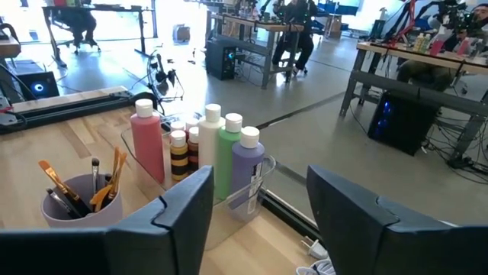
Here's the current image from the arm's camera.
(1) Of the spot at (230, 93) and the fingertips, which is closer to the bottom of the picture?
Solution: The fingertips.
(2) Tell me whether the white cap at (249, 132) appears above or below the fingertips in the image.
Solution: Above.
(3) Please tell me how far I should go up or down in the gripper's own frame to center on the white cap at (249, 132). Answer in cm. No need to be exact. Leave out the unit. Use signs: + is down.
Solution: 7
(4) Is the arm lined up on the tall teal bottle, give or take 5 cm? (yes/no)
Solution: No.
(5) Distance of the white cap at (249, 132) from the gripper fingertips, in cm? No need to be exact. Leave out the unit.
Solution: 25
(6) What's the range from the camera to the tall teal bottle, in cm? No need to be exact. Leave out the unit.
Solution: 40
